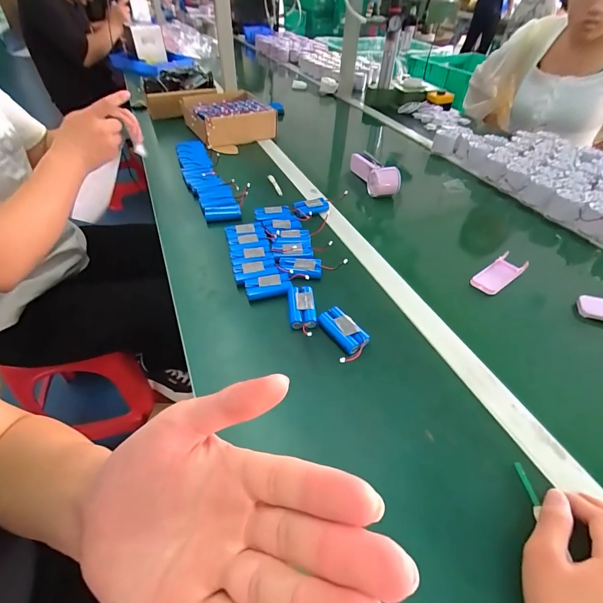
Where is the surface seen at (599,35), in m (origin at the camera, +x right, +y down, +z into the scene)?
(0.765, -0.683, 0.847)

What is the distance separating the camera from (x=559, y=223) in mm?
667

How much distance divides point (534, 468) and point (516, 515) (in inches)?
2.26

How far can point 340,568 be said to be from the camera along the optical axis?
99mm

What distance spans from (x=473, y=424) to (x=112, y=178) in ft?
2.741

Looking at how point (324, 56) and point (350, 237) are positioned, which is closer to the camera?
point (350, 237)

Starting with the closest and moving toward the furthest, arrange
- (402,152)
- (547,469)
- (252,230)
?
(547,469) < (252,230) < (402,152)

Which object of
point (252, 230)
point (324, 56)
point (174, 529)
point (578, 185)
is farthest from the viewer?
point (324, 56)

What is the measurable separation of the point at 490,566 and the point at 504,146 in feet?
2.963

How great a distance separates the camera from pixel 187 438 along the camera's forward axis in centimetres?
16.6

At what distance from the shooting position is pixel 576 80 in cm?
91.5

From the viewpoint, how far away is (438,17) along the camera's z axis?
98.4 centimetres

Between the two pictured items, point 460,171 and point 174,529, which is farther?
point 460,171

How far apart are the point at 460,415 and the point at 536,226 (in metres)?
0.583

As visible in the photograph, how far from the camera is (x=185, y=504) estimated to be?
155 mm

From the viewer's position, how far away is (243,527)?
14.0 centimetres

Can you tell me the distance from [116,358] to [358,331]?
0.694m

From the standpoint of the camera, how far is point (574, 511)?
0.277 metres

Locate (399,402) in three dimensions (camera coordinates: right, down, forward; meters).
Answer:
(0.113, 0.116, 0.379)

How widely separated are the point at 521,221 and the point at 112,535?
898 millimetres

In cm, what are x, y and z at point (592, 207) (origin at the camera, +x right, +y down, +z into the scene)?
(54.3, -17.5, 61.6)

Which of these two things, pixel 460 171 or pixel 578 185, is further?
pixel 460 171

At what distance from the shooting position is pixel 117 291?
28.95 inches
